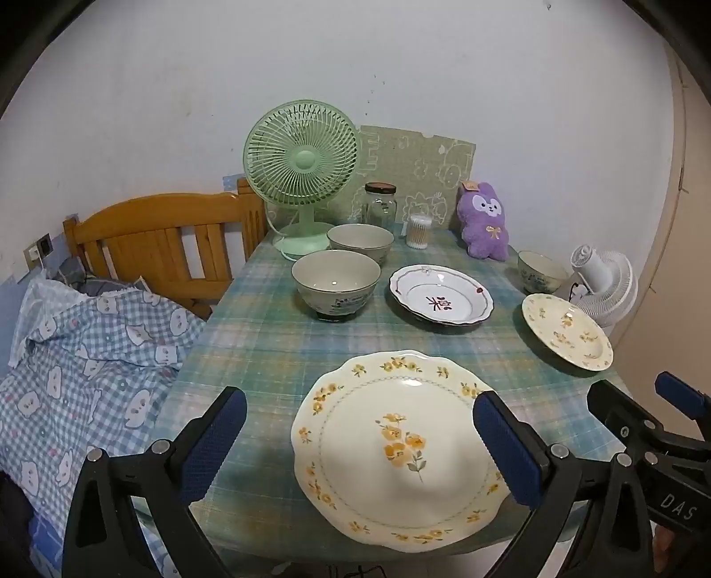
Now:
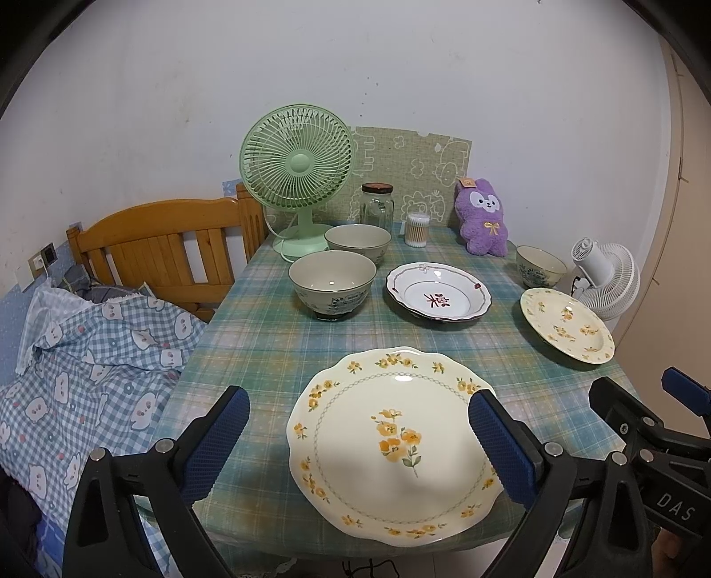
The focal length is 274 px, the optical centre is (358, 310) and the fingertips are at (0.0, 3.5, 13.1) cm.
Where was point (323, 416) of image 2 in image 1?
[327, 420]
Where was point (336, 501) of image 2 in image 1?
[342, 507]
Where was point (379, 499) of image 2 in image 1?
[385, 504]
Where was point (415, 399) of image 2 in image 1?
[419, 403]
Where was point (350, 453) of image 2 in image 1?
[355, 458]
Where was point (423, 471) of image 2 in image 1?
[428, 476]
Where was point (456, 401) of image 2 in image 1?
[460, 405]
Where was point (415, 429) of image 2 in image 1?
[420, 434]
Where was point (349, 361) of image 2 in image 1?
[354, 364]
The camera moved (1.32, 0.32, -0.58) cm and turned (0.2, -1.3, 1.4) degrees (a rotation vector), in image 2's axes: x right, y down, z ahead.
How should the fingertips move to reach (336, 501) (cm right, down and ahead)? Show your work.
In image 1: (342, 507)
Lens distortion: too large to triangulate
Depth ≈ 18.1 cm
Right of the camera ≈ -1.8 cm
Down from the camera ≈ 15.4 cm
From the fingertips = (right, down, depth) − fingertips = (-1.8, 15.4, 18.1) − (0.0, 3.5, 13.1) = (-1.8, 11.9, 5.0) cm
Between the fingers? no
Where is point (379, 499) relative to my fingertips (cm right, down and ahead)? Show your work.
In image 1: (385, 504)
Lens distortion: too large to triangulate
Depth ≈ 19.3 cm
Right of the camera ≈ 1.8 cm
Down from the camera ≈ 16.1 cm
From the fingertips = (right, down, depth) − fingertips = (1.8, 16.1, 19.3) − (0.0, 3.5, 13.1) = (1.8, 12.6, 6.2) cm
Between the fingers? no
